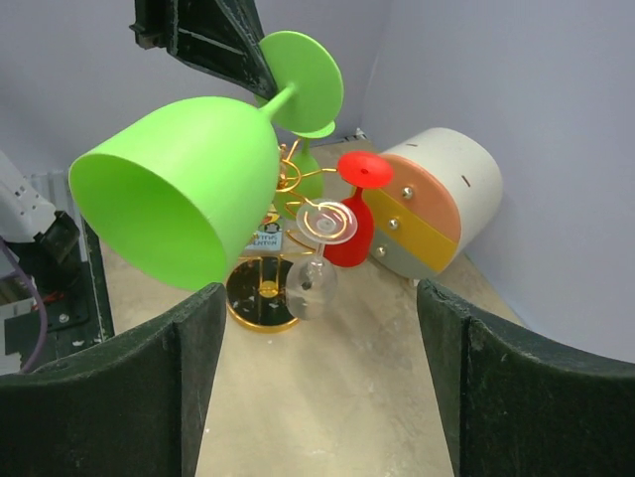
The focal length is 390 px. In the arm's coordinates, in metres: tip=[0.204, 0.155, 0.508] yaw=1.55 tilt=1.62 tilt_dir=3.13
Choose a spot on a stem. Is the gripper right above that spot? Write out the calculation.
Stem: pixel (285, 94)
Going straight down, the gripper lands: below the image
Offset right in the image: about -0.024 m
Offset up in the image: about 0.170 m
Image right, in the arm's axes = (cos(yaw), sin(yaw)) = (cos(1.55), sin(1.55)) = (0.021, 1.000)
Image up, in the arm's axes = (-sin(yaw), cos(yaw)) = (-1.000, 0.021)
Move = offset right * image right + offset up * image up = -0.024 * (0.021, 1.000) + 0.170 * (-1.000, 0.021) = (-0.171, -0.020) m
Target = tip + move = (0.204, 0.155) + (-0.171, -0.020) = (0.033, 0.135) m
Distance to move = sqrt((-0.171)^2 + (-0.020)^2) = 0.172 m
Lined up (within 0.02 m)? 0.172 >= 0.02, so no
